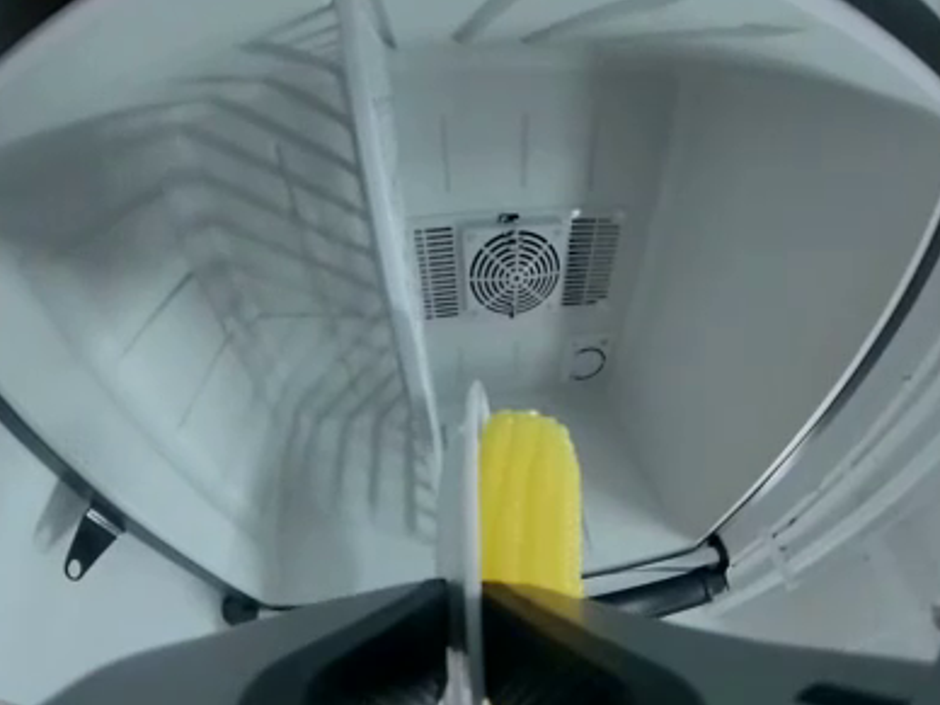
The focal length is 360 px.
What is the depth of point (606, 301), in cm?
34.7
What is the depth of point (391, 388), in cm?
39.5
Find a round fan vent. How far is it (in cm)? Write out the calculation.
Pixel: (512, 272)
Edges: (481, 304), (546, 239)
Size in the image = √((546 − 481)² + (304 − 239)²) = 92 px
Actual size ≈ 8.2 cm
Distance from the camera = focal length × actual size / size in the image = 360 × 8.2 / 92 = 32.1 cm
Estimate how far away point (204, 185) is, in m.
0.211
